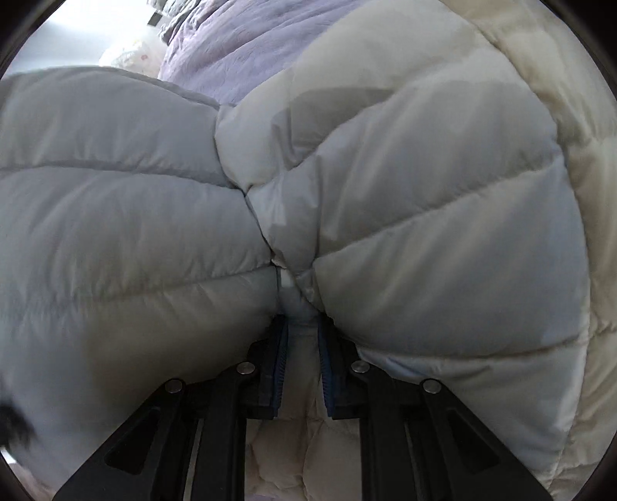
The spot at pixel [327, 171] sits 7.7 cm from the camera.
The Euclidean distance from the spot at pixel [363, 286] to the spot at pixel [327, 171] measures 4.1 cm.
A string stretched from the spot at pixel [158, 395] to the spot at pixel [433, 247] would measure 9.4 cm.
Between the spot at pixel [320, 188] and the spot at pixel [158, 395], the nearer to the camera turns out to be the spot at pixel [158, 395].
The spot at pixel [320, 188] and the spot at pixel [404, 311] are 5.0 cm apart.
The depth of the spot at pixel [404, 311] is 7.0 cm.
